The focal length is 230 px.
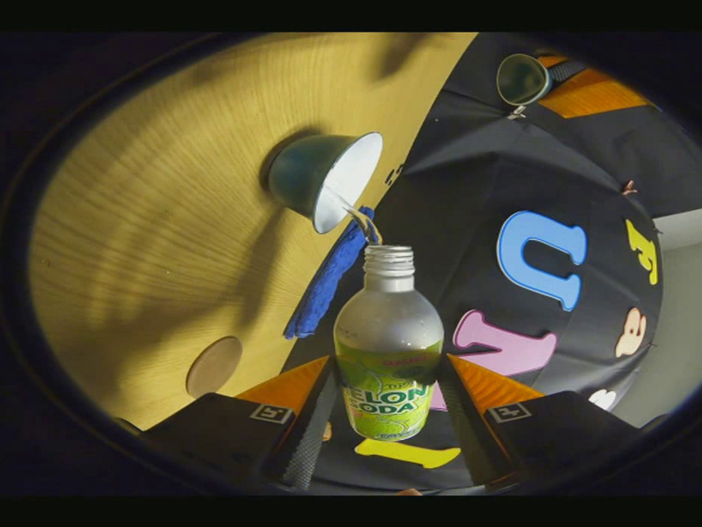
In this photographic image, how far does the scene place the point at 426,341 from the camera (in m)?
0.107

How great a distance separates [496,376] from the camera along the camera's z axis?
0.088 meters

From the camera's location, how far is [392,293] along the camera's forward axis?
118 millimetres

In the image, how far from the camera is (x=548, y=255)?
493 millimetres

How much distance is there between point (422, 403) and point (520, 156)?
2.508 ft

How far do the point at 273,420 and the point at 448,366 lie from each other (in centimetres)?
10.5

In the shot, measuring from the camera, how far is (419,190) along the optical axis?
0.670 m

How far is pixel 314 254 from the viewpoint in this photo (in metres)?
0.363

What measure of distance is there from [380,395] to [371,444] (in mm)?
539

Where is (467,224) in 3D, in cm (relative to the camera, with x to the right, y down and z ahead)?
(33.1, -13.5, 59.2)

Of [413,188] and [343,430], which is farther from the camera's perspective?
[413,188]

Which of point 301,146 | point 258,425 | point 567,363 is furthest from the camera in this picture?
point 567,363

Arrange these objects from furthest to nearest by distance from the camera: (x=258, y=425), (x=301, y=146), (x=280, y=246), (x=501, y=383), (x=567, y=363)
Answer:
(x=567, y=363), (x=280, y=246), (x=301, y=146), (x=501, y=383), (x=258, y=425)

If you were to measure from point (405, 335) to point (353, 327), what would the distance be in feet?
0.089

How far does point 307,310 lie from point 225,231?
0.308 meters

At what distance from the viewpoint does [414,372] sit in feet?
0.346

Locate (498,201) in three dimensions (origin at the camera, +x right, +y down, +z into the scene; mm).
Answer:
(450, -237, 586)

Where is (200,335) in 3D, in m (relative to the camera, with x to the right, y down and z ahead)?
(-0.126, 0.060, 0.142)

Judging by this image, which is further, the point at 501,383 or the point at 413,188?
the point at 413,188

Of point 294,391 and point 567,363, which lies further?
point 567,363

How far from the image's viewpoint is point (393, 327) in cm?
10.7

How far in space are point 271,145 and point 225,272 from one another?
0.109 meters

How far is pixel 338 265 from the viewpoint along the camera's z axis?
457 millimetres
